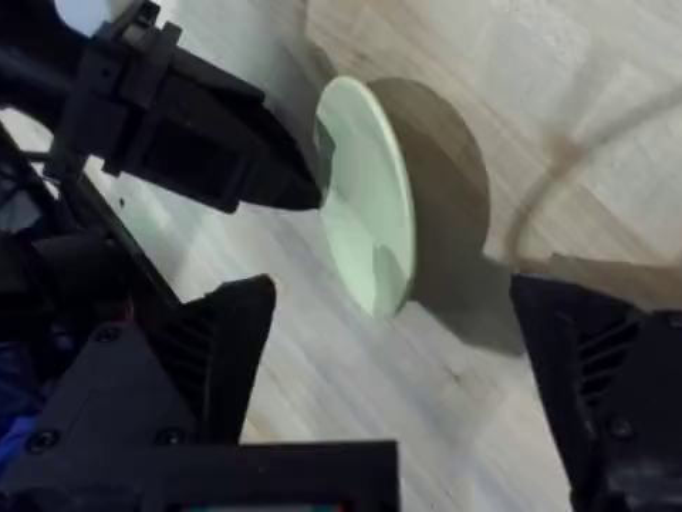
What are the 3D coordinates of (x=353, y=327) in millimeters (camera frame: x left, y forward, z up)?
(-8, 317, -44)

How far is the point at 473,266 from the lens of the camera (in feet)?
0.816

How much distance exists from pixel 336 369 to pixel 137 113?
192 mm

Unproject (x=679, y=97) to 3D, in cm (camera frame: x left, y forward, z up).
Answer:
(-12.1, 17.4, 5.7)

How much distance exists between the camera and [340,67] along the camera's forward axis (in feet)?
0.897

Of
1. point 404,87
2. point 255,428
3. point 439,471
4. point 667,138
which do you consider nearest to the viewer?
point 667,138

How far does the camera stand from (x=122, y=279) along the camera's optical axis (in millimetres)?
465

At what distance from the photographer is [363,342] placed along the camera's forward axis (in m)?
0.314

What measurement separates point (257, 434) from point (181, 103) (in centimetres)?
28.1

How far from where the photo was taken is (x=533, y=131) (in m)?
0.213

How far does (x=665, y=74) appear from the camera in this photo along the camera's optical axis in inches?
6.92

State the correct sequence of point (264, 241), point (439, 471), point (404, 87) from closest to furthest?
point (404, 87), point (439, 471), point (264, 241)

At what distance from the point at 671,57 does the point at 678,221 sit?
0.194 feet

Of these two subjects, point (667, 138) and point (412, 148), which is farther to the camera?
point (412, 148)

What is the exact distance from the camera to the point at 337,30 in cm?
26.8

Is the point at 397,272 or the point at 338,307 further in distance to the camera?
the point at 338,307

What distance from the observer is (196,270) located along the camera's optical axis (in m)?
0.418

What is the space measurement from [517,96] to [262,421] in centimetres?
30.9

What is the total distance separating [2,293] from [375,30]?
1.007ft

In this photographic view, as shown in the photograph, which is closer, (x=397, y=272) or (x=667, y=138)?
(x=667, y=138)

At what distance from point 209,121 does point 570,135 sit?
0.155m

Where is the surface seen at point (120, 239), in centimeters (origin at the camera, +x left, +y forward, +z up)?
(18.9, 46.7, 1.4)

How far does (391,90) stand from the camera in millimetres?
256
